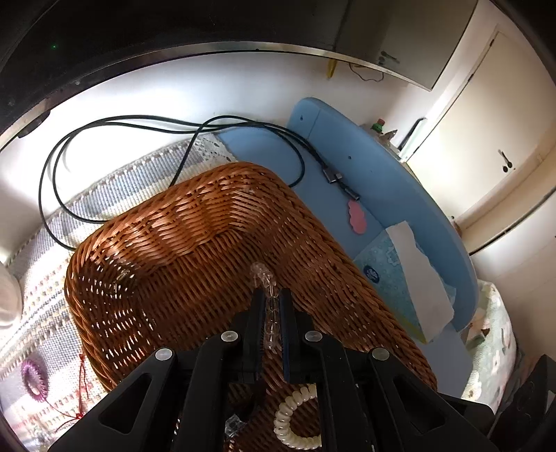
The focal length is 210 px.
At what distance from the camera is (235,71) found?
0.702ft

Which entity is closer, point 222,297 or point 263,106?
point 222,297

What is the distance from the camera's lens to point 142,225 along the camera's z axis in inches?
5.39

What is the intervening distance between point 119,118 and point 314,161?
26.8 centimetres

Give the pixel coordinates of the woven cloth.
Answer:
(45, 296)

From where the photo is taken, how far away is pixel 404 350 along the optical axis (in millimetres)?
128

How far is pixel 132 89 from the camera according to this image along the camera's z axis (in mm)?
147

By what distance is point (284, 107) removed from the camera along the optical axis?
1.089 ft

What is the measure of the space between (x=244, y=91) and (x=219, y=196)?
192mm

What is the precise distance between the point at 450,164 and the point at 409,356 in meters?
2.180

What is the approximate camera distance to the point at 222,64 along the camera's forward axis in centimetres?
19.4

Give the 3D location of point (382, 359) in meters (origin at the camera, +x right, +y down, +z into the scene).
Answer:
(0.039, 0.044, 0.060)

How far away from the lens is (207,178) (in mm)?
157

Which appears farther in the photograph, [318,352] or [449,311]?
[449,311]

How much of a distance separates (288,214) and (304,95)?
11.80 inches

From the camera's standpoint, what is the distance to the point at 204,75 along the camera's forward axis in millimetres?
194

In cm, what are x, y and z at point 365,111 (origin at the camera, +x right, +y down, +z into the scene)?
(29.3, -40.0, 54.9)

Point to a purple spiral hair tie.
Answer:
[34,381]

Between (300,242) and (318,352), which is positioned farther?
(300,242)
